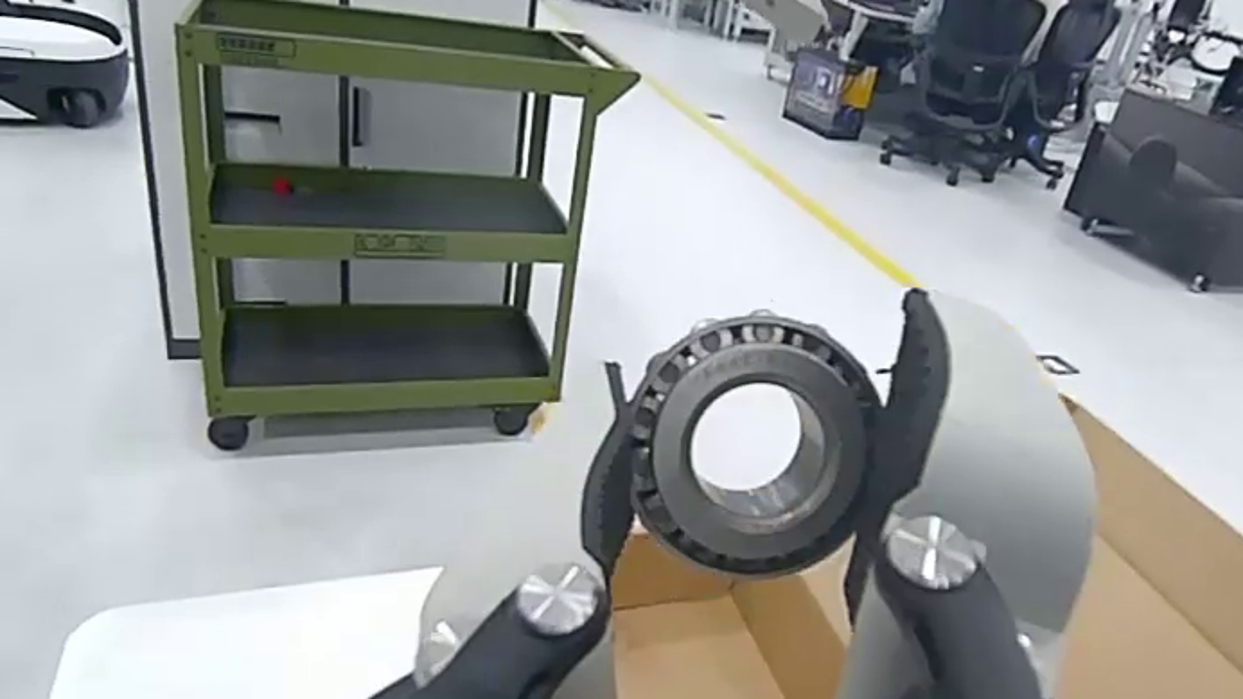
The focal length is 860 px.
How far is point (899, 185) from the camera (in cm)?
348.5
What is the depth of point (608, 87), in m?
1.381
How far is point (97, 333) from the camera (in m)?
1.745
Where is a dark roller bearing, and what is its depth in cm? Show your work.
Position in the image: (785, 523)
Edge pixels: (721, 570), (779, 318)
Size in the image = √((779 − 721)² + (570 − 318)²) = 259 px
True size ≈ 3.6 cm
Depth = focal length × true size ÷ size in the image = 860 × 3.6 ÷ 259 = 12.0 cm
